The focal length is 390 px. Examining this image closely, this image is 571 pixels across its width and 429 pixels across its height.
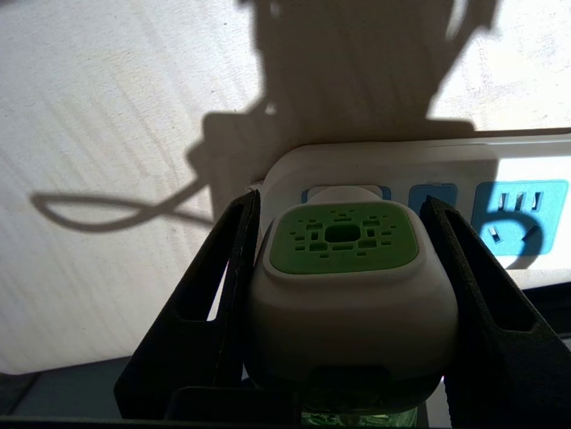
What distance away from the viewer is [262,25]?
0.490 feet

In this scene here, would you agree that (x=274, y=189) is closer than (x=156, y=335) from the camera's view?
No

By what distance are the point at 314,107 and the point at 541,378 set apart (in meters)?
0.130

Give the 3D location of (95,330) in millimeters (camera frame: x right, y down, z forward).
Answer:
(-116, 72, 242)

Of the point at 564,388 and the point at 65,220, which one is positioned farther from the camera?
the point at 65,220

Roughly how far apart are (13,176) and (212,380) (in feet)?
0.585

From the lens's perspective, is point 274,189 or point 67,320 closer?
point 274,189

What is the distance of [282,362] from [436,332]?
1.22 inches

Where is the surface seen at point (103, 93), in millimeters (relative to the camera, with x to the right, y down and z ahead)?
(-76, -51, 168)

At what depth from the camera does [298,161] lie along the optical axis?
0.501 feet

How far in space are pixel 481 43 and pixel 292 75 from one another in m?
0.075

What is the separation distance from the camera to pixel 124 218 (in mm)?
199

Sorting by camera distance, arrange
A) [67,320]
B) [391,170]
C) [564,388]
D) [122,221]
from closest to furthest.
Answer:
1. [564,388]
2. [391,170]
3. [122,221]
4. [67,320]

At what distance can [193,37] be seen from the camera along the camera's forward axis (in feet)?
0.505

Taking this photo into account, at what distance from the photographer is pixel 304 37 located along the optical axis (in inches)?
5.93

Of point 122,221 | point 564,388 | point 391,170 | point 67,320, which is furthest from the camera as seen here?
point 67,320

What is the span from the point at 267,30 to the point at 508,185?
0.371 feet

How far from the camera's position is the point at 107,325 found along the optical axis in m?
0.238

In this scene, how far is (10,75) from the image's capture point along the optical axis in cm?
16.7

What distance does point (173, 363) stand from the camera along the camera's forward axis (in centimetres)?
6.9

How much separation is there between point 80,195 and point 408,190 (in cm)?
15.5

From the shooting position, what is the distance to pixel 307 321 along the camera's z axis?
7.4cm

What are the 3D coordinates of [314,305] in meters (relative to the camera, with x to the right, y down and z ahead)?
(0.006, 0.018, 0.075)
